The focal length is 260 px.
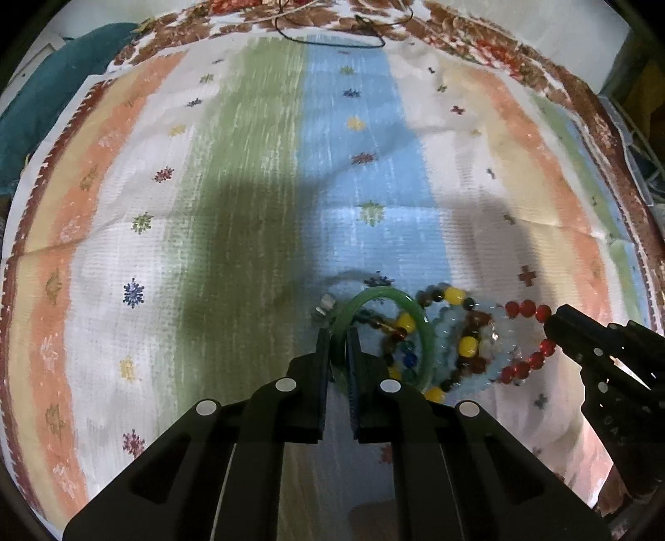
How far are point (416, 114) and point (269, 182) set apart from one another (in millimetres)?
190

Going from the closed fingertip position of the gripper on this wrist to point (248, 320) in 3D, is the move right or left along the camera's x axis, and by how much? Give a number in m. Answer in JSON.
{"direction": "left", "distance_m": 0.057}

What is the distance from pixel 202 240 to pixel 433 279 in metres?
0.173

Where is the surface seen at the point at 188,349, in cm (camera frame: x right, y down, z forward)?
(-9.8, 4.9, 14.3)

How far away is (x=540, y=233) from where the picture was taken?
208 millimetres

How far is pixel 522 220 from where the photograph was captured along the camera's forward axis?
0.685 feet

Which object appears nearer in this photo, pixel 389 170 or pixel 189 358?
pixel 189 358

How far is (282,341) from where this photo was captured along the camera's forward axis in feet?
0.512

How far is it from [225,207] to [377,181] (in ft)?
0.410

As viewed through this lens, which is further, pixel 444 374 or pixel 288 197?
pixel 288 197

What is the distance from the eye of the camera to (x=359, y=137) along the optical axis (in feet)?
0.718

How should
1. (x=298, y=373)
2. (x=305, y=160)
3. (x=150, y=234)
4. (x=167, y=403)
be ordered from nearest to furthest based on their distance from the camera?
(x=298, y=373) → (x=167, y=403) → (x=150, y=234) → (x=305, y=160)

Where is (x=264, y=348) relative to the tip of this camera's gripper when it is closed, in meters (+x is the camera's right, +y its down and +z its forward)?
(-0.046, 0.012, 0.022)

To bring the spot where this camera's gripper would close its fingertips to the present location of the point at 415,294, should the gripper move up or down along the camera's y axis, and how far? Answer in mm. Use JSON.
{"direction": "up", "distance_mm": 21}

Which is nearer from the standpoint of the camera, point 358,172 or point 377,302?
point 377,302

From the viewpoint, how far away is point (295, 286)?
0.170 m

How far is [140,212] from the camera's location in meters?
0.169

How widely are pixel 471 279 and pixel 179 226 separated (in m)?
0.233

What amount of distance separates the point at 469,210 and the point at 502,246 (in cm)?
4.4

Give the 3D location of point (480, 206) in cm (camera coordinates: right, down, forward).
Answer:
(13.4, -6.4, 20.5)

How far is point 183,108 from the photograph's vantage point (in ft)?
0.703

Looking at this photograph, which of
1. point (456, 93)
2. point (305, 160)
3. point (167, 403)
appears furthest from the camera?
point (456, 93)

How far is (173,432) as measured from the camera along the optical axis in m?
0.049

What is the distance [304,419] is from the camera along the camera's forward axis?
0.065 m

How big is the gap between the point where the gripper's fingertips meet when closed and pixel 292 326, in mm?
41

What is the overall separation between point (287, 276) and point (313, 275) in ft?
0.057

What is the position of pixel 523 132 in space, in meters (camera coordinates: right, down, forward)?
(0.301, -0.230, 0.282)
